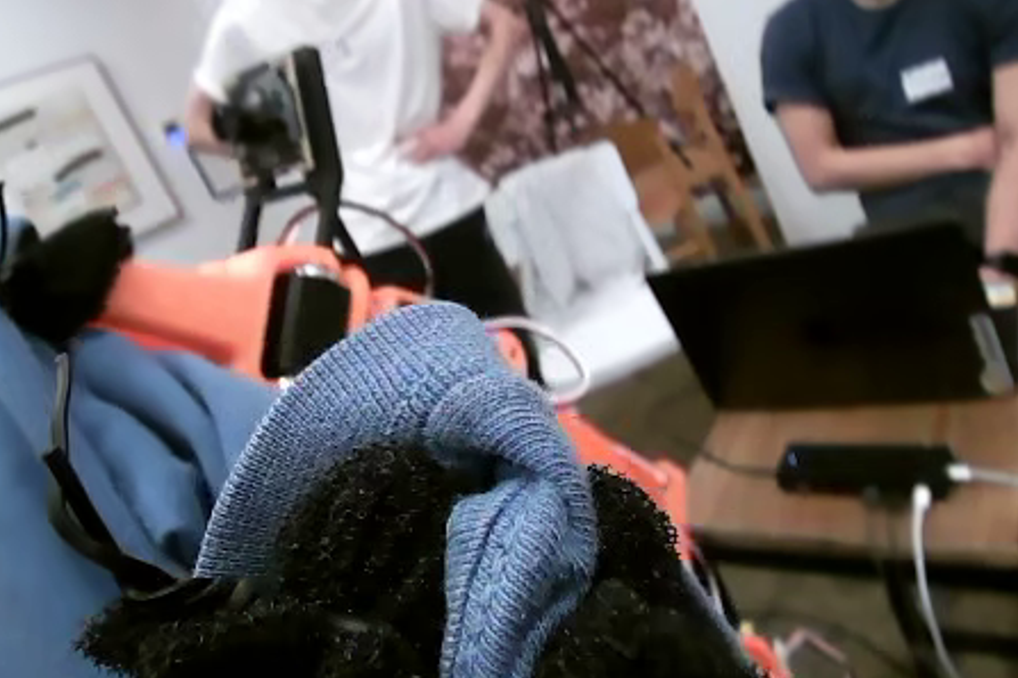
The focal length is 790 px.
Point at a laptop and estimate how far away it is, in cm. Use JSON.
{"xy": [866, 321], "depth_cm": 76.3}
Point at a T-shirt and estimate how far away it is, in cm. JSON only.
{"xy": [902, 71], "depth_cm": 114.9}
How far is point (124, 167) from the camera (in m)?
3.72
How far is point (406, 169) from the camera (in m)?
1.43
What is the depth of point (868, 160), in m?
1.23
